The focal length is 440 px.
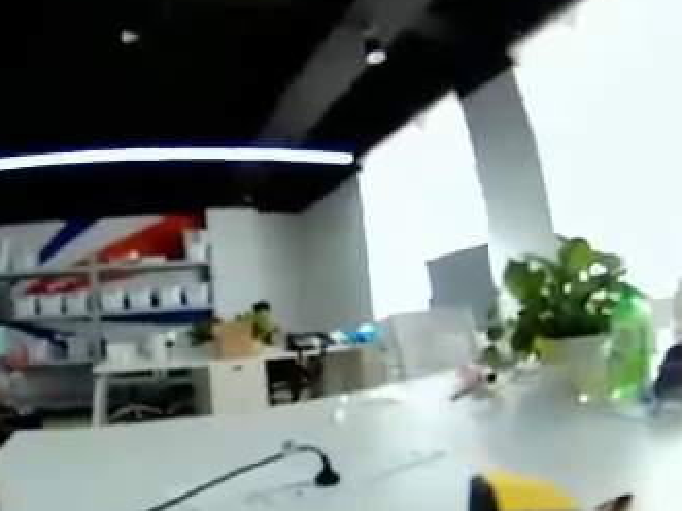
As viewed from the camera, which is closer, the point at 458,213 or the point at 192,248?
the point at 458,213

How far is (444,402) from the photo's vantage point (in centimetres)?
97.3

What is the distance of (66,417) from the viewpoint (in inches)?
143.72

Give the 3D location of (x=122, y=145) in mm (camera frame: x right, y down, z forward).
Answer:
(-2005, -1092, 3603)

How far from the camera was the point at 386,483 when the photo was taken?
1.712 ft

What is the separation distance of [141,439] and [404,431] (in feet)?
1.764

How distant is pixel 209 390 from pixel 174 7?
2498mm

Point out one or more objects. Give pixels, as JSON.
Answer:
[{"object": "black cable", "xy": [163, 505]}]

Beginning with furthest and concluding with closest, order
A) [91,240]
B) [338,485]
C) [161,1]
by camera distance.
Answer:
[91,240], [161,1], [338,485]

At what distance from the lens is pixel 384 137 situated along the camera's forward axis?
13.531ft

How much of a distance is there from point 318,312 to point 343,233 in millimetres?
1090

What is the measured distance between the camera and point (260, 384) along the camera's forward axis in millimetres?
2797

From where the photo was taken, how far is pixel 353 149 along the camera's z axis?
4532 mm

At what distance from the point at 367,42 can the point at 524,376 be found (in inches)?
88.50

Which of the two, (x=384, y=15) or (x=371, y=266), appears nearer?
(x=384, y=15)

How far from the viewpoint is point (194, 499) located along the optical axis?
1.543ft

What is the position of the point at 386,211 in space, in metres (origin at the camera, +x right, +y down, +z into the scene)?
(0.454, -0.434, 4.228)

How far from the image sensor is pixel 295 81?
3.132 m
